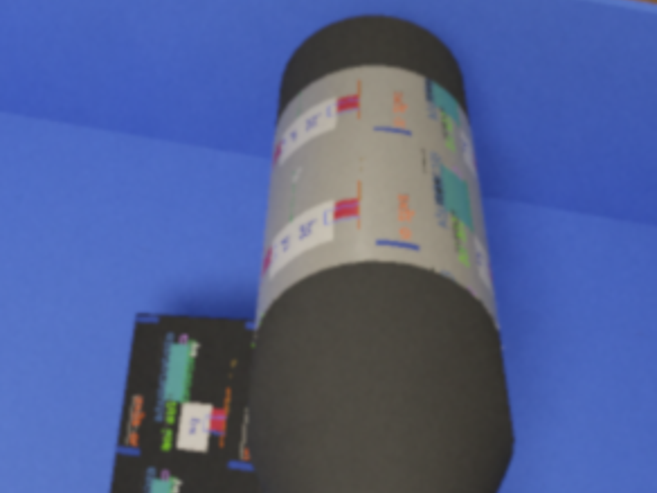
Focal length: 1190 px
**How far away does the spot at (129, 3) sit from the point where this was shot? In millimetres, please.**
Approximately 512 millimeters.

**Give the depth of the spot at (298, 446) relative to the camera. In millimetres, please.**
Approximately 316 millimeters.

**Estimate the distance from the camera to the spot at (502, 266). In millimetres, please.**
Approximately 617 millimeters.

